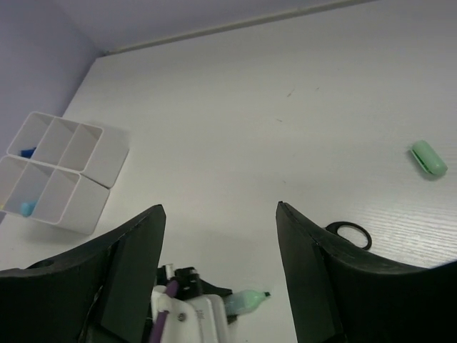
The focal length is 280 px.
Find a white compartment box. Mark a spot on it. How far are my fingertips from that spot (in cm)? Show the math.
Where the fingertips would meet: at (219, 210), depth ≈ 14.9 cm
White compartment box: at (93, 150), depth ≈ 55.7 cm
Ahead = object depth − fingertip depth = 55.7 − 14.9 = 40.8 cm
Right of the fingertips ≈ -26.6 cm
Down from the fingertips ≈ -6.5 cm
Distance = √(ahead² + right² + down²) = √(40.8² + (-26.6)² + (-6.5)²) = 49.1 cm
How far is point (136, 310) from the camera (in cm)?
10.3
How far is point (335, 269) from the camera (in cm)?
6.7
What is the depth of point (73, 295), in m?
0.063
